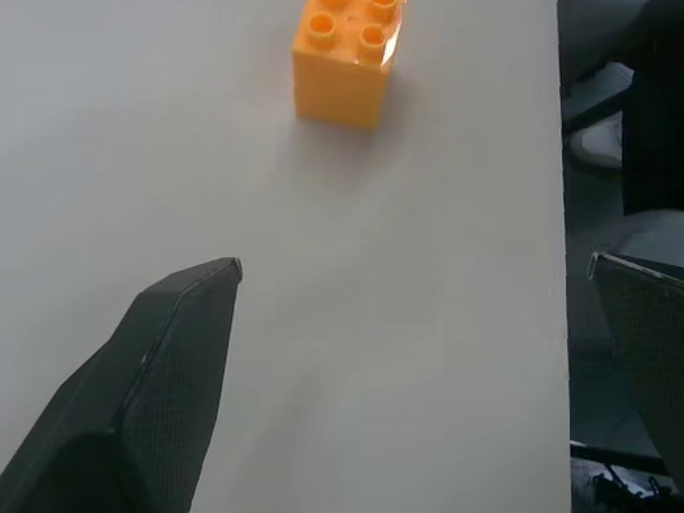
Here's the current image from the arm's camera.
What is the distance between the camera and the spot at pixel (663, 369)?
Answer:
7.8 centimetres
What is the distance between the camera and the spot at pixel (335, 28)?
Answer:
15.7 centimetres
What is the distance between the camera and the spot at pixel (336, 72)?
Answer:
16.6 centimetres
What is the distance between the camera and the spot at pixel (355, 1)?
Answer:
16.5 centimetres
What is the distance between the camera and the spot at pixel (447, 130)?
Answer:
18.6 centimetres
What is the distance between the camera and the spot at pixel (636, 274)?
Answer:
8.6 centimetres
